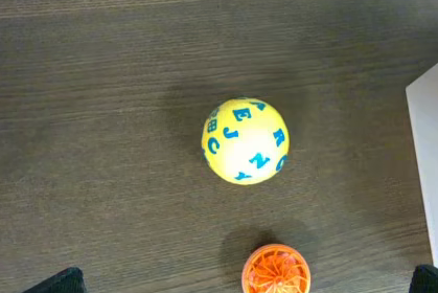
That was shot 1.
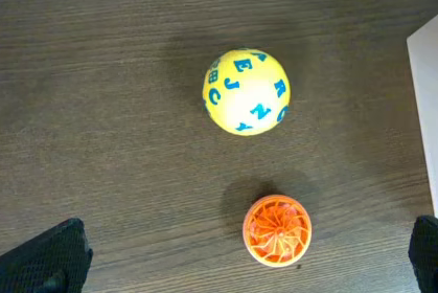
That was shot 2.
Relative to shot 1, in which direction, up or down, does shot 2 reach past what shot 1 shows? Down
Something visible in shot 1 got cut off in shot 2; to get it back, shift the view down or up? Up
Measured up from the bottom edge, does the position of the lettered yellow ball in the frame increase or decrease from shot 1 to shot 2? Increase
